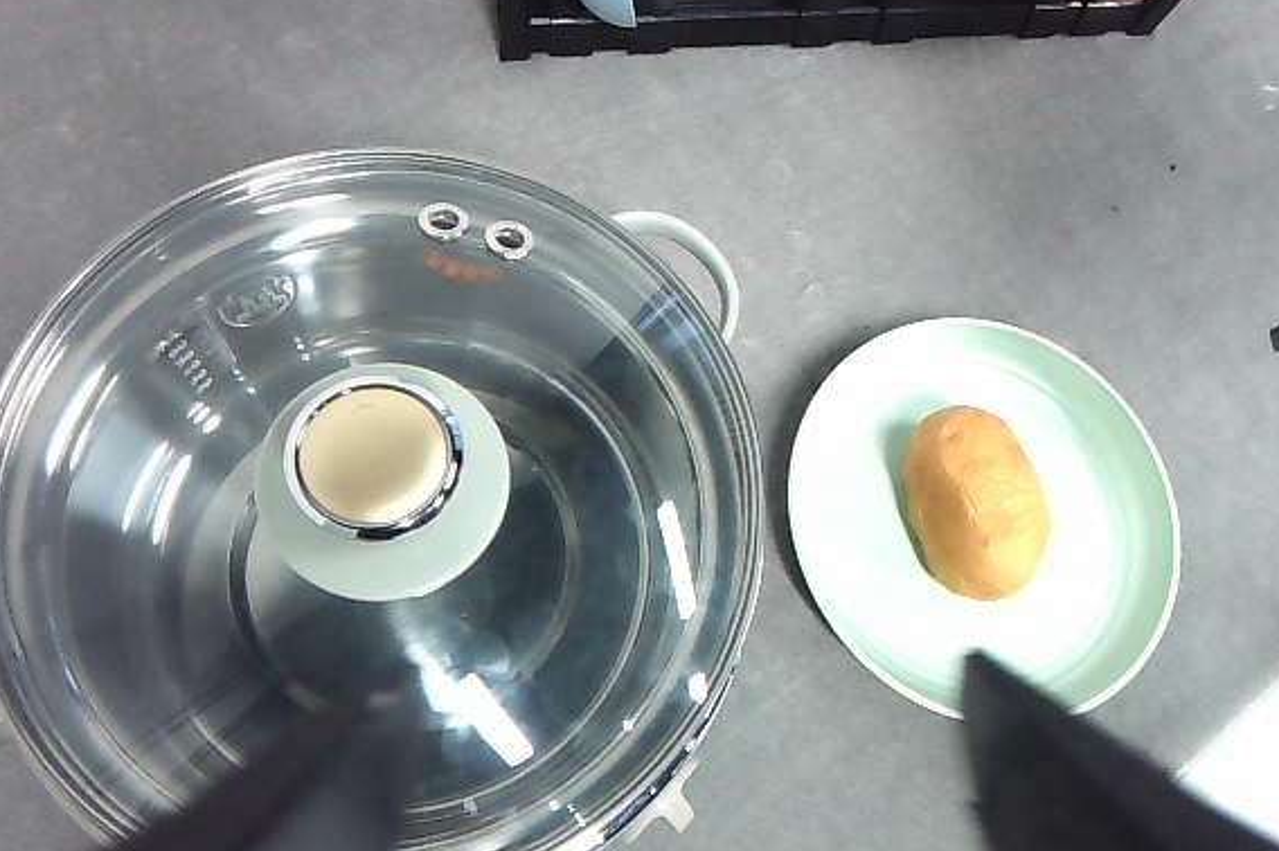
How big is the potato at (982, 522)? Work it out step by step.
True size ≈ 9.2 cm
Edge pixels: (936, 412), (1012, 592)
Apparent size = √((1012 - 936)² + (592 - 412)²) = 195 px
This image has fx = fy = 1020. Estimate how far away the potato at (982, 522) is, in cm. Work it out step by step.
Distance = focal length · true size / apparent size = 1020 · 9.2 / 195 = 48.1 cm
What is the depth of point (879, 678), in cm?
49.1
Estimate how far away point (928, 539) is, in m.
0.49
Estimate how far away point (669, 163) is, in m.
0.56
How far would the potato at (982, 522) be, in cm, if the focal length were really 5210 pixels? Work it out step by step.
Distance = focal length · true size / apparent size = 5210 · 9.2 / 195 = 245.8 cm
